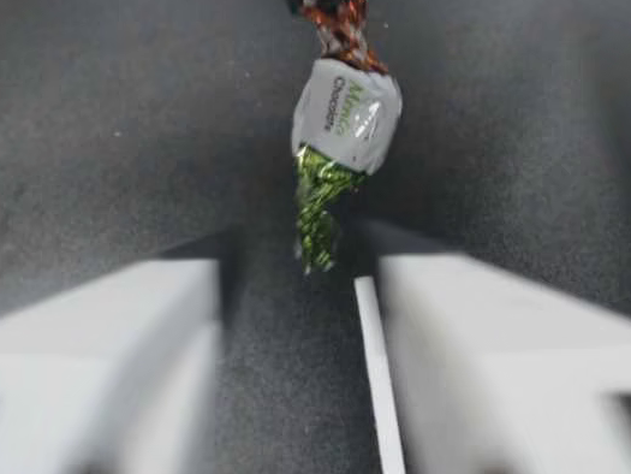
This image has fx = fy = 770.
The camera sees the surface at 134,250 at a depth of 400 mm.
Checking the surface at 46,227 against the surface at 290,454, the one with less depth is the surface at 290,454.
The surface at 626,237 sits 362 mm from the camera.
